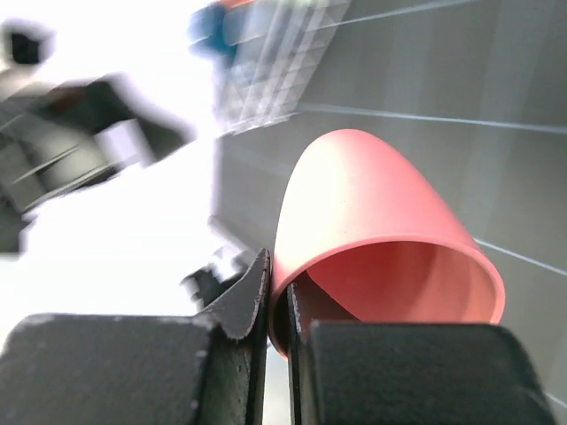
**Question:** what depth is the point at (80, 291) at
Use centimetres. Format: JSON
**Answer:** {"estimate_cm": 83.0}

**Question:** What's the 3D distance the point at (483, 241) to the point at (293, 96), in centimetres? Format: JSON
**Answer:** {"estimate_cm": 36.1}

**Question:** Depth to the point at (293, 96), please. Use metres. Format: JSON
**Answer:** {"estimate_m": 0.559}

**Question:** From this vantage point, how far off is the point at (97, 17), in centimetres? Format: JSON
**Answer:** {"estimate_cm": 67.7}

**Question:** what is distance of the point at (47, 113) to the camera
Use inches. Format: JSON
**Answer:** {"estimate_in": 10.5}

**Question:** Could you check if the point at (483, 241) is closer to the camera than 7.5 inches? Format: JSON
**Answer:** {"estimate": false}

